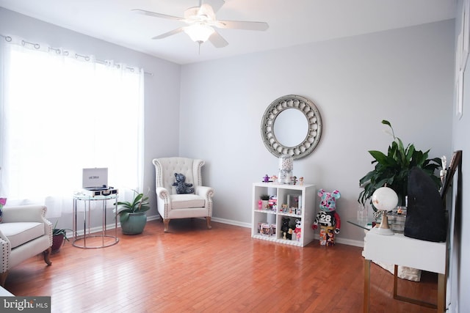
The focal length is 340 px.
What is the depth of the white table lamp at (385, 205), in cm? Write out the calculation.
Opposite edges: (385, 186), (385, 235)
True size: about 29.7 cm
Size in pixels = 235 - 186 = 49 px
Distance = focal length * true size / size in pixels = 340 * 29.7 / 49 = 206.1 cm
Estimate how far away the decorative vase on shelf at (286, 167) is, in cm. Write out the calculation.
Opposite edges: (286, 155), (285, 184)
True size: about 37.9 cm
Size in pixels = sqrt((286 - 285)^2 + (184 - 155)^2) = 29 px
Distance = focal length * true size / size in pixels = 340 * 37.9 / 29 = 444.3 cm
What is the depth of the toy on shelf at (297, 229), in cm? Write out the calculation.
Opposite edges: (298, 218), (297, 241)
True size: about 28.6 cm
Size in pixels = sqrt((298 - 297)^2 + (241 - 218)^2) = 23 px
Distance = focal length * true size / size in pixels = 340 * 28.6 / 23 = 422.8 cm
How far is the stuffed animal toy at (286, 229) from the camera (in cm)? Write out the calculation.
Opposite edges: (286, 217), (285, 239)
True size: about 28.2 cm
Size in pixels = sqrt((286 - 285)^2 + (239 - 217)^2) = 22 px
Distance = focal length * true size / size in pixels = 340 * 28.2 / 22 = 435.8 cm
